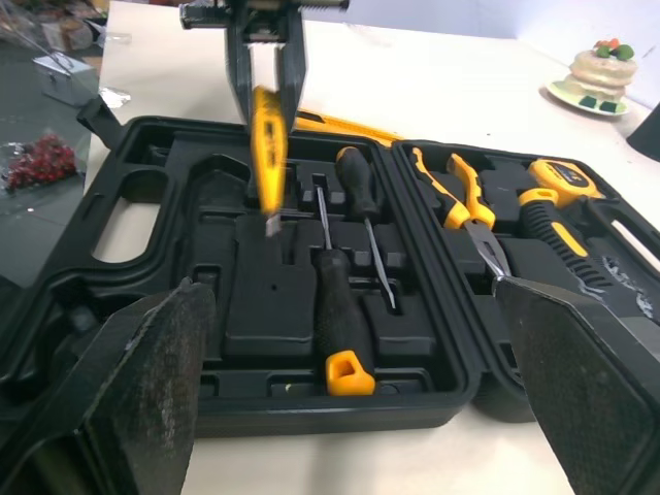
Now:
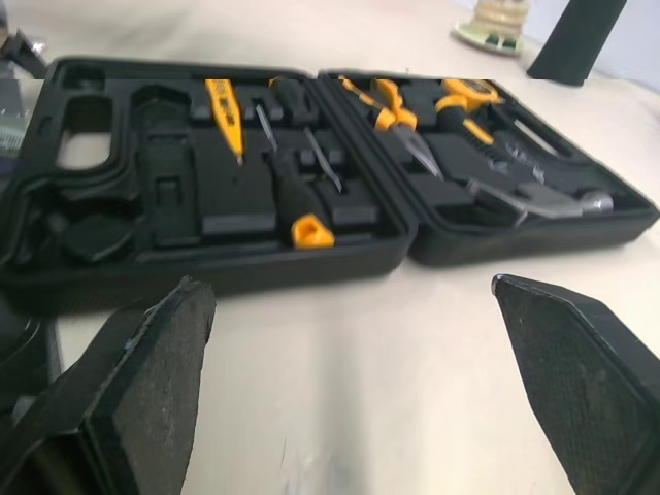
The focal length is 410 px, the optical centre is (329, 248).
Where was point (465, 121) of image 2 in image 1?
[554, 222]
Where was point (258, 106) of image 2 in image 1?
[319, 187]
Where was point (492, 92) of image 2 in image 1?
[590, 183]
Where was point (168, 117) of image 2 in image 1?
[224, 193]
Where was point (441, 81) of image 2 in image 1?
[529, 166]
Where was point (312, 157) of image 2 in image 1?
[369, 257]
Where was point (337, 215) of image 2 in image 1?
[385, 344]
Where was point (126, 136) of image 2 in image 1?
[171, 222]
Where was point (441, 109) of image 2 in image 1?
[526, 204]
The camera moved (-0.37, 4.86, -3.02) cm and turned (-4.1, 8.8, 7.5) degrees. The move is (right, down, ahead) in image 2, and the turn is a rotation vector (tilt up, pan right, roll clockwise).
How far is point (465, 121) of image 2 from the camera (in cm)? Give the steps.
Match in image 1: (554, 222)
Lens distortion: small
With the camera's turn undone = (554, 222) rotated by (4.1, -8.8, -7.5) degrees = (473, 172)
Shift in y = 172 - 121 = 51 px
Pixels from centre = 172 - 248 = -76 px
Depth = (focal length × move down - pixels from centre × move ahead) / shift = (410 × 4.86 - (-76) × (-3.02)) / 51 = (1992.6 - 229.52) / 51 = 1763.08 / 51 = 34.6 cm
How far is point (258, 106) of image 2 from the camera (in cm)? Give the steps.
Match in image 1: (319, 187)
Lens distortion: small
With the camera's turn undone = (319, 187) rotated by (4.1, -8.8, -7.5) degrees = (245, 161)
Shift in y = 161 - 106 = 55 px
Pixels from centre = 161 - 248 = -87 px
Depth = (focal length × move down - pixels from centre × move ahead) / shift = (410 × 4.86 - (-87) × (-3.02)) / 55 = (1992.6 - 262.74) / 55 = 1729.86 / 55 = 31.5 cm
